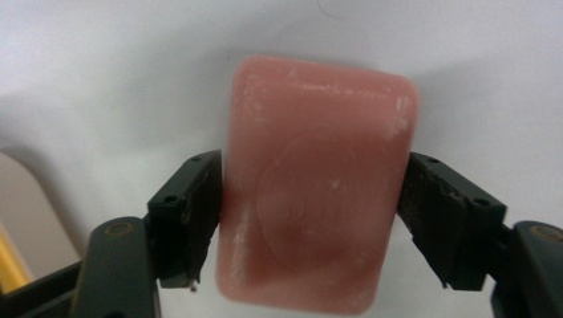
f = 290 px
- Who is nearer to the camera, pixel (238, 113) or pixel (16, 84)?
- Pixel (238, 113).
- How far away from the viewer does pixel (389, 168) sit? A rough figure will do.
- It's roughly 0.08 meters from the lens.
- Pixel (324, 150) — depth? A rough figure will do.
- 0.08 meters, roughly.
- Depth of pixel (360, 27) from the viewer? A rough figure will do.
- Looks like 0.10 meters.
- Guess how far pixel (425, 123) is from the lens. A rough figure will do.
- Maybe 0.11 meters.
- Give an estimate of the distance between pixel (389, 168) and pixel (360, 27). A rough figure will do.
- They're about 0.05 meters apart.
